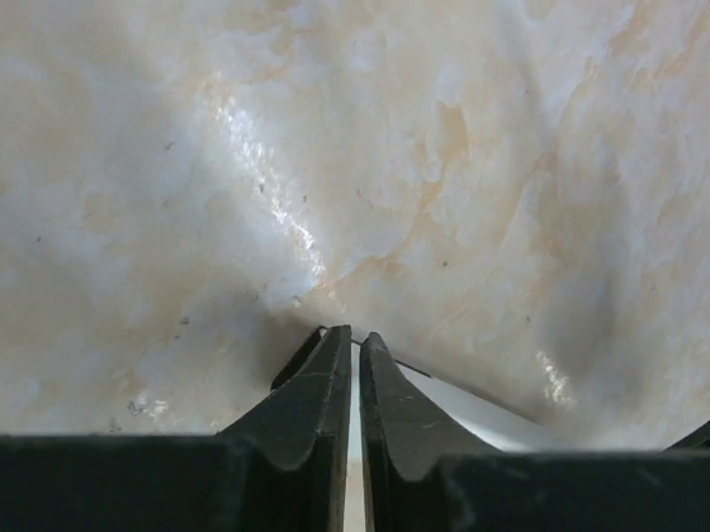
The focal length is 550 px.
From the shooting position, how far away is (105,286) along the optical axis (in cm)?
14.5

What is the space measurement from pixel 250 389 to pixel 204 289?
37mm

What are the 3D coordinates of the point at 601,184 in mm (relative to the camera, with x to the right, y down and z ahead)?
(110, -37, 245)

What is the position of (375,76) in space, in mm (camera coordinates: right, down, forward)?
(7, -61, 176)

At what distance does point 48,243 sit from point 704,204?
30.9 cm

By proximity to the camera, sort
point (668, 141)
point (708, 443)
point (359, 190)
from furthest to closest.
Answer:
1. point (668, 141)
2. point (708, 443)
3. point (359, 190)

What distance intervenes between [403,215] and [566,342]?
4.54 inches

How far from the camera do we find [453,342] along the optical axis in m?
0.216

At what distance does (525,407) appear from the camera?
248 mm

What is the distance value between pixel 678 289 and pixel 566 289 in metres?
0.096

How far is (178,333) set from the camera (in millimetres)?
158

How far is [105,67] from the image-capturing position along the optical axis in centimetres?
13.6

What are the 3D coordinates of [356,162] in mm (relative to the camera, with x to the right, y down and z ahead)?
(1, -33, 178)

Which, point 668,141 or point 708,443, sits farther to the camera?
point 668,141

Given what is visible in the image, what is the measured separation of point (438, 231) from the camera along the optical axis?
0.660 feet

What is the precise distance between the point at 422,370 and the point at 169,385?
0.096 m

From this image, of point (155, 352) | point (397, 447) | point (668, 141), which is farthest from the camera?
point (668, 141)

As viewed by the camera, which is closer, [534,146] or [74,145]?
[74,145]

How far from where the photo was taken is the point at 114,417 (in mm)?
153

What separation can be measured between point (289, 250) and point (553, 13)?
139 millimetres

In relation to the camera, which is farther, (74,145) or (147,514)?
(74,145)

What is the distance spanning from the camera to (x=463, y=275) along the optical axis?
0.696 ft

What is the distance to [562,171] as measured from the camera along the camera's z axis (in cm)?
23.0
